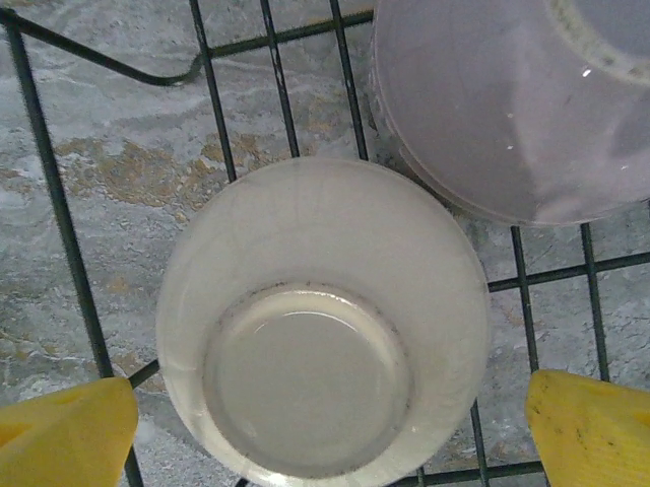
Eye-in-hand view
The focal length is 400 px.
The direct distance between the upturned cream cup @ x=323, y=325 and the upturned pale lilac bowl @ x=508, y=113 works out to 6.6 centimeters.
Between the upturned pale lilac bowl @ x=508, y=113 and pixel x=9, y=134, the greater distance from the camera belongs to pixel x=9, y=134.
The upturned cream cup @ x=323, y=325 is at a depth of 9.0 centimeters.
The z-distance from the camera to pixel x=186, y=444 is 19.4 centimeters.
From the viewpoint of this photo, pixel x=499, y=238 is 17.3 centimeters away.
